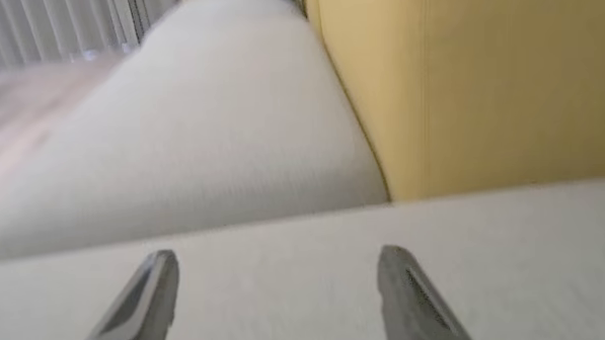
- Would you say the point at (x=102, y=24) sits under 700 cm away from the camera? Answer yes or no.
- yes
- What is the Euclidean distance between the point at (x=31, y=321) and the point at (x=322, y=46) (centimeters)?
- 108.3 cm
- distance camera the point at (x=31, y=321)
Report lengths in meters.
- 0.350 m
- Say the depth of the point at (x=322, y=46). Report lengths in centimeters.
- 131.4 cm
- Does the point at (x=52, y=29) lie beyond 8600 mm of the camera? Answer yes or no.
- no
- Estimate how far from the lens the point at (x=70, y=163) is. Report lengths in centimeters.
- 69.4 cm
